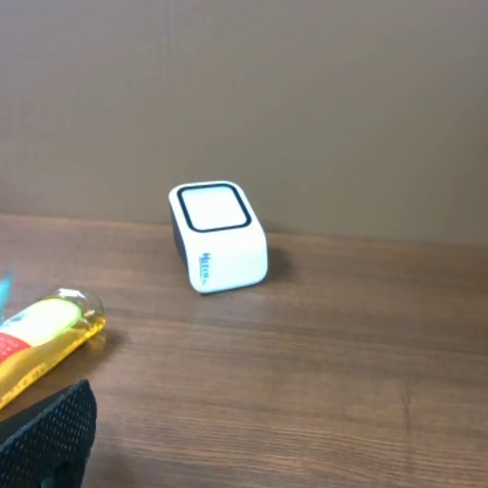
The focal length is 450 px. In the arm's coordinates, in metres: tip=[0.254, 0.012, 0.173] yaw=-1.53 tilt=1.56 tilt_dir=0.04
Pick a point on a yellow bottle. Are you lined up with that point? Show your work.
Yellow bottle: at (54, 326)
Where the gripper would land if it went straight down: below the image
Gap right in the image ≈ -0.199 m
Gap up in the image ≈ 0.220 m
Image right, in the arm's axes = (cos(yaw), sin(yaw)) = (cos(-1.53), sin(-1.53)) = (0.041, -0.999)
Image up, in the arm's axes = (-sin(yaw), cos(yaw)) = (0.999, 0.041)
Move = gap right * image right + gap up * image up = -0.199 * (0.041, -0.999) + 0.220 * (0.999, 0.041) = (0.212, 0.208) m
New position = tip + move = (0.254, 0.012) + (0.212, 0.208) = (0.466, 0.220) m
Distance to move = sqrt(0.212^2 + 0.208^2) = 0.297 m
Lined up (within 0.02 m)? 0.297 >= 0.02, so no
